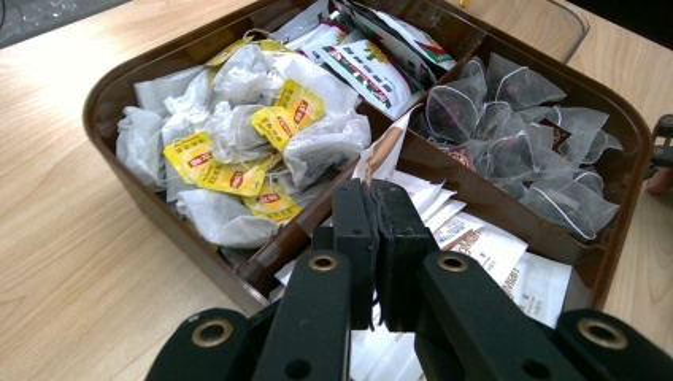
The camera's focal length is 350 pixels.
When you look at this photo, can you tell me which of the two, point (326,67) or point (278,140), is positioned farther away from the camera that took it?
point (326,67)
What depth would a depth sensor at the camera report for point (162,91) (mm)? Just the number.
203
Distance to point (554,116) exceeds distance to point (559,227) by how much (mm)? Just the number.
30
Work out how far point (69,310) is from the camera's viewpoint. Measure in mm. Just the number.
176
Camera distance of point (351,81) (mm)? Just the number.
213
